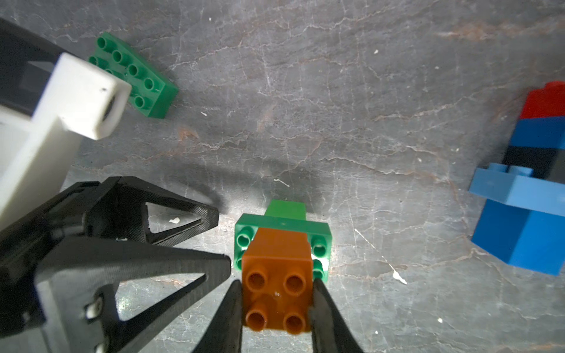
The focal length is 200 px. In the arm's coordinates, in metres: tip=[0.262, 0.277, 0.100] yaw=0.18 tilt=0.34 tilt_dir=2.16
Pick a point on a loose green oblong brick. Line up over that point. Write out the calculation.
Loose green oblong brick: at (137, 79)
Spot straight below the gripper: (278, 288)
Offset right in the picture ≈ -0.129 m
Offset up in the picture ≈ 0.112 m
Picture right, in the arm's axes = (cos(yaw), sin(yaw)) = (cos(0.18), sin(0.18)) = (0.984, 0.179)
Picture up, in the arm's axes = (-sin(yaw), cos(yaw)) = (-0.179, 0.984)
Move = offset right × picture right + offset up × picture up = -0.129 × (0.984, 0.179) + 0.112 × (-0.179, 0.984) = (-0.147, 0.087) m
Target = tip + move = (0.262, 0.277) + (-0.147, 0.087) = (0.115, 0.364) m
Distance to move = √((-0.147)² + 0.087²) = 0.171 m
Lined up before moving (within 0.02 m)? 0.171 ≥ 0.02, so no
